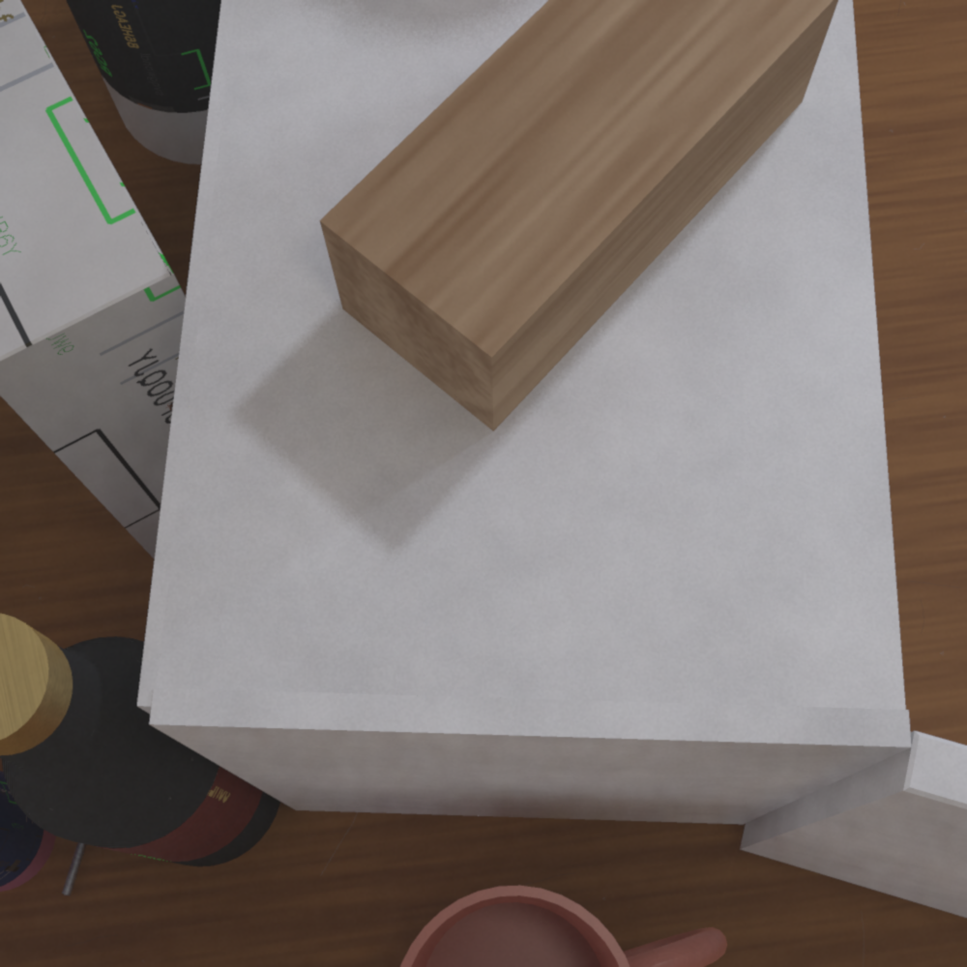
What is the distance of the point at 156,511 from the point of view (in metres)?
0.487

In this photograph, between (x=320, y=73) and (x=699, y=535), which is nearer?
(x=699, y=535)

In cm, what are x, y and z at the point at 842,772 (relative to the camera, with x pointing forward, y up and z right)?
(33.9, -7.6, 9.4)

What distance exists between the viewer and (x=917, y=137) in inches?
23.64

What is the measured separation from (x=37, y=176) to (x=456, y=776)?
8.28 inches

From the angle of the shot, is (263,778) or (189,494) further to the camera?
(263,778)

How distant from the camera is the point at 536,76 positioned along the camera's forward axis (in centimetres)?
30.2

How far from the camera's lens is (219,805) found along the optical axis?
1.362 ft

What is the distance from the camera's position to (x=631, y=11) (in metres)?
0.308

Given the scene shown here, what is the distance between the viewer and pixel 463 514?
12.34 inches

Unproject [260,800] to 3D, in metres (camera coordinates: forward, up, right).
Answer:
(0.469, -0.115, -0.081)

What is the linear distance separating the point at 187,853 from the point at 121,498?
126mm

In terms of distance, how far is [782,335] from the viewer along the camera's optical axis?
32.8 centimetres

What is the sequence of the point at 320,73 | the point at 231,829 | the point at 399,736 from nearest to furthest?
the point at 399,736, the point at 320,73, the point at 231,829

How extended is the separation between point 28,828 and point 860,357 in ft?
1.114

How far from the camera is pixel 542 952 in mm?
483

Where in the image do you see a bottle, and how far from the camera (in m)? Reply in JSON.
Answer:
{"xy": [112, 757], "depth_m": 0.341}
